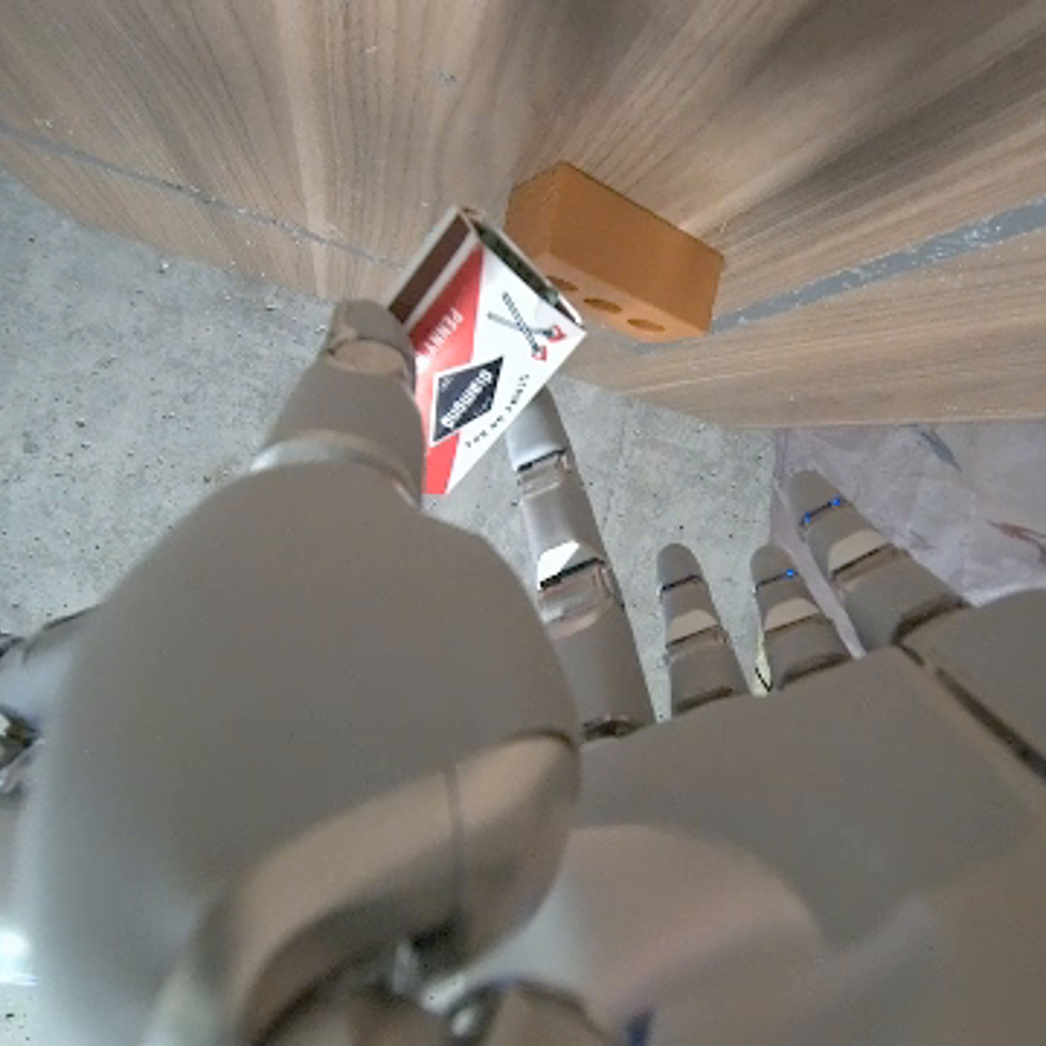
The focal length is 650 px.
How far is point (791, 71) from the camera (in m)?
0.192
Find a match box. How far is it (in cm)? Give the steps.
Pixel: (475, 355)
Endpoints: (394, 302), (518, 408)
Span in the image = sqrt((518 - 394)**2 + (408 - 302)**2) = 163 px
Physical span ~ 3.2 cm
Depth = focal length * physical span / span in the image = 650 * 3.2 / 163 = 12.8 cm
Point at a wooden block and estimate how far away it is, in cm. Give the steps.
Pixel: (614, 248)
Endpoints: (509, 202), (709, 319)
Span in the image = sqrt((709 - 509)**2 + (319 - 202)**2) = 232 px
Physical span ~ 10.9 cm
Depth = focal length * physical span / span in the image = 650 * 10.9 / 232 = 30.5 cm
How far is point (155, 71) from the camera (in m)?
0.282
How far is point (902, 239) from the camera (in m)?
0.272
